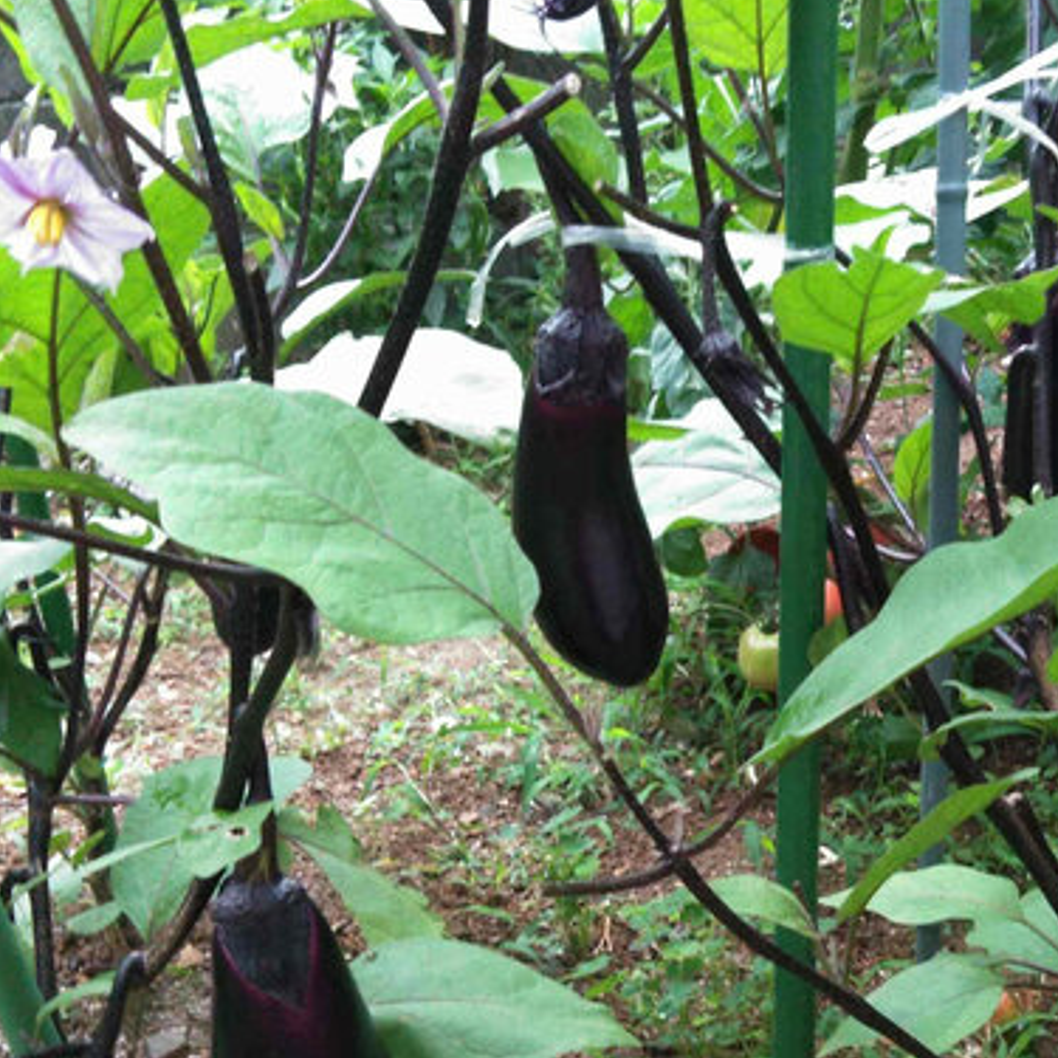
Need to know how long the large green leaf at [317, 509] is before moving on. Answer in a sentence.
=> The length of the large green leaf at [317, 509] is about 5.9 in.
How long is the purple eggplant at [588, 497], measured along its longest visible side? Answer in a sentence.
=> The longest measurement of the purple eggplant at [588, 497] is around 6.4 in.
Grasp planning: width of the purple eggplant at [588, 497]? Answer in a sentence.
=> Width-wise, the purple eggplant at [588, 497] comes in at 1.8 in.
